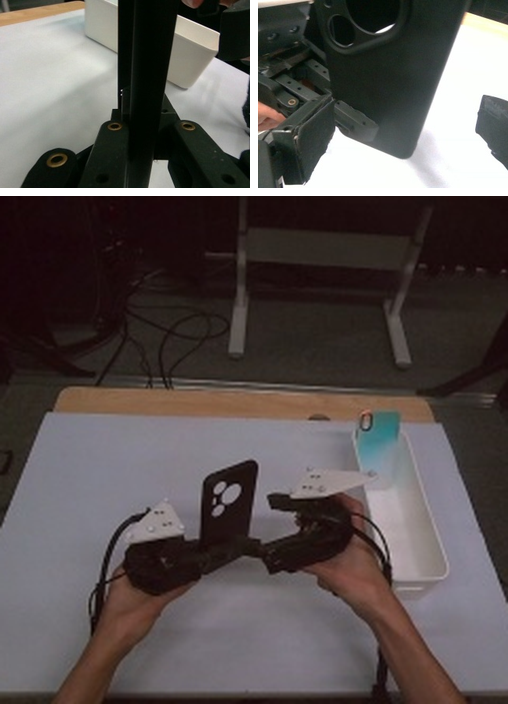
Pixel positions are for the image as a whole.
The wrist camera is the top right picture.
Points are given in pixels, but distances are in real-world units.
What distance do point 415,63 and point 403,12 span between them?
0.092 ft

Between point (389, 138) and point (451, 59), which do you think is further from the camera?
point (451, 59)

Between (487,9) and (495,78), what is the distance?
135.9cm

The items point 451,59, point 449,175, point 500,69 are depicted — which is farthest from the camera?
point 451,59

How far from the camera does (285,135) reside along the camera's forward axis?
6.1cm

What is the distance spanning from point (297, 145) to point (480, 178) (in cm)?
22.5

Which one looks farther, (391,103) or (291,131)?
(391,103)

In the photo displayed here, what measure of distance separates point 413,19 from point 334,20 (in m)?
0.052

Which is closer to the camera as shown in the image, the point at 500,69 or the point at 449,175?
the point at 449,175

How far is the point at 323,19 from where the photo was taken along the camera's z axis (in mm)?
108

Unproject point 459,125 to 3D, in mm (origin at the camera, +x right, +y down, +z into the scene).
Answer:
(117, 49, 257)

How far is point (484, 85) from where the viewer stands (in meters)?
0.296

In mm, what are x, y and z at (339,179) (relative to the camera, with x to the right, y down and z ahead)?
(-61, 121, 242)

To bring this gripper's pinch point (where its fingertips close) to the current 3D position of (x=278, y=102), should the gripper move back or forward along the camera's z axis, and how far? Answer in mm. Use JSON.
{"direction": "forward", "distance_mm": 22}

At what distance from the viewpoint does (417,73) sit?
10.2 centimetres

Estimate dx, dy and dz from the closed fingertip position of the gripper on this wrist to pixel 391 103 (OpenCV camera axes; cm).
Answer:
(-0.6, 0.1, 0.8)

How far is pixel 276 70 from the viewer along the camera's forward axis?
145 mm

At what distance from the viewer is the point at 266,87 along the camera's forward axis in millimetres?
132

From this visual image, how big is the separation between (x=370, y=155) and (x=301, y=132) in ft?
0.680

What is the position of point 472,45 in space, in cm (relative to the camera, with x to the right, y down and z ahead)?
(20.4, -11.1, 37.8)

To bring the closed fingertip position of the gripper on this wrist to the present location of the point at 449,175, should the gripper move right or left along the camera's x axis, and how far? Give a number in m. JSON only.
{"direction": "right", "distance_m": 0.073}

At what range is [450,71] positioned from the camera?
0.336 m

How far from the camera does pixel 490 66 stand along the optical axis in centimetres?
32.4

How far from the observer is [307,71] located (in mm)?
167

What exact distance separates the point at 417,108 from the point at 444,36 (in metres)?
0.048

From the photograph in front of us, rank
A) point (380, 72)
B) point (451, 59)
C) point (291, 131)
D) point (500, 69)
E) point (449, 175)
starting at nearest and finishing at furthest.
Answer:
point (291, 131) → point (380, 72) → point (449, 175) → point (500, 69) → point (451, 59)

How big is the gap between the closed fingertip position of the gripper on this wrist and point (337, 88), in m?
0.054
